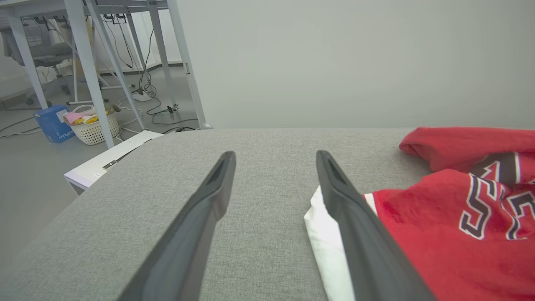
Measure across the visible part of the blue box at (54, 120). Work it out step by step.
Physical size ≈ 21.3 cm
Endpoints: (49, 107), (62, 141)
Apparent size = √((62 - 49)² + (141 - 107)²) = 36 px
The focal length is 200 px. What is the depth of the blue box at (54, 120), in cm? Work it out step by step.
Depth = focal length · physical size / apparent size = 200 · 21.3 / 36 = 118.3 cm
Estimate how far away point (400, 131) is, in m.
0.39
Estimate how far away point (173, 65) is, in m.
2.83
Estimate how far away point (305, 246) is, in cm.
20.2
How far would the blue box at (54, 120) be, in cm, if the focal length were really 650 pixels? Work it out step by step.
Depth = focal length · physical size / apparent size = 650 · 21.3 / 36 = 384.6 cm
